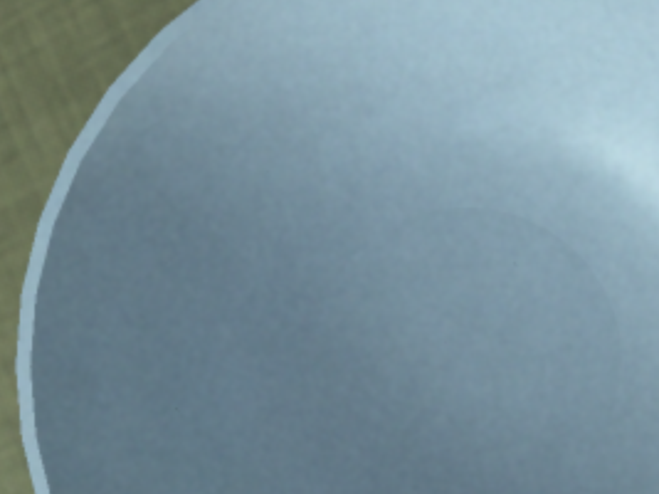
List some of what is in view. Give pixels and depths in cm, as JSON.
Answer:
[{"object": "bowl", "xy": [497, 354], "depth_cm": 22.6}]

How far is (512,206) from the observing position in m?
0.225

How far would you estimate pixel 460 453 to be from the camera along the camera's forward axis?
0.746ft

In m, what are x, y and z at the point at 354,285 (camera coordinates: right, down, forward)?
(0.005, 0.009, 0.232)

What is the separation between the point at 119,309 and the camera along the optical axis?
0.215 metres

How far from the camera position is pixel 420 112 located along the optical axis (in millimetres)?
222

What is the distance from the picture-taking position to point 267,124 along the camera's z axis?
21.8cm

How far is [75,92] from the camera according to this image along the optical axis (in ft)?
0.815

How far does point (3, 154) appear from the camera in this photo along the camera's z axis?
25.2cm

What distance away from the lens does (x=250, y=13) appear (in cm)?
19.5
